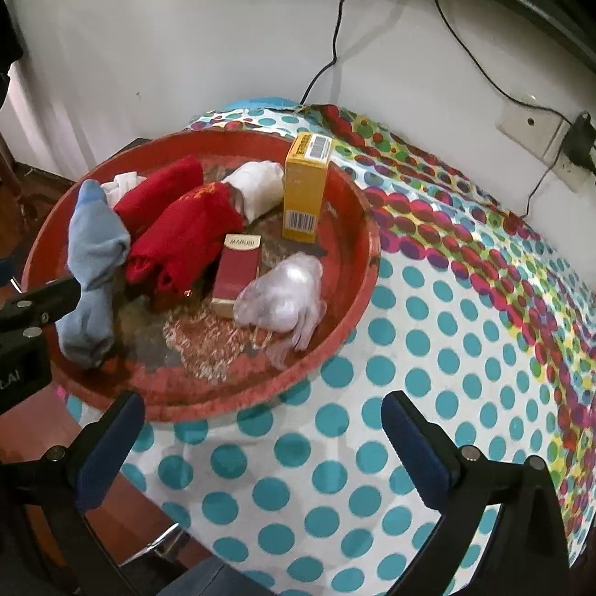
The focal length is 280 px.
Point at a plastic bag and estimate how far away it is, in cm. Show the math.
Pixel: (283, 300)
Endpoints: (263, 275), (313, 332)
Apparent size = sqrt((313 - 263)**2 + (332 - 275)**2) = 76 px
True size ~ 5.1 cm
Distance = focal length * true size / apparent size = 280 * 5.1 / 76 = 18.8 cm
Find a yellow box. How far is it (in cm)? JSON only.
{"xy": [308, 158], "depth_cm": 17.7}
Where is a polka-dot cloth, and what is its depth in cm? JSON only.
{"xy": [295, 487], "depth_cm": 16.1}
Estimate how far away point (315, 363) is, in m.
0.161
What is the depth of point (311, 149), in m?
0.183
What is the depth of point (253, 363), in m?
0.200
